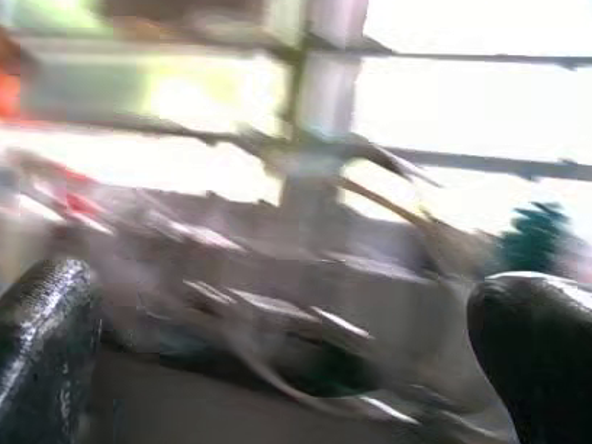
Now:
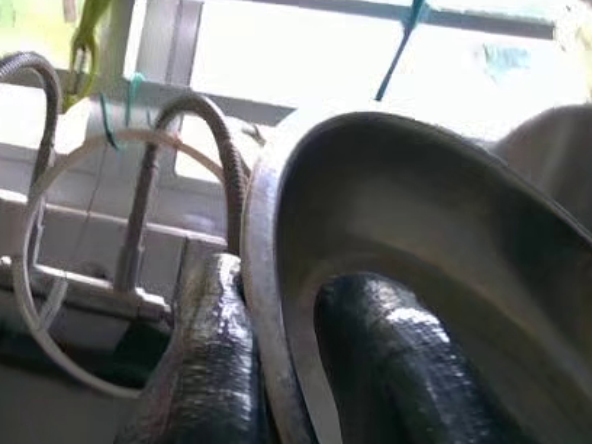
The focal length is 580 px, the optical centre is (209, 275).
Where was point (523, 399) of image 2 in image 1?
out of view
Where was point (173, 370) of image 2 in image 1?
on the gripper
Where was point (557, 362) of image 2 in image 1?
out of view
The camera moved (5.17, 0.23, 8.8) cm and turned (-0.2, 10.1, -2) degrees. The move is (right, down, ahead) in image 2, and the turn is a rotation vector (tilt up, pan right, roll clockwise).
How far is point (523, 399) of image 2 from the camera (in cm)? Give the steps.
Match in image 1: out of view, so can't triangulate
Depth ≈ 18.7 cm
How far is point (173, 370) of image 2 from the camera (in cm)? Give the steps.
Match in image 1: it moves with the camera, so can't triangulate
Depth ≈ 6.8 cm
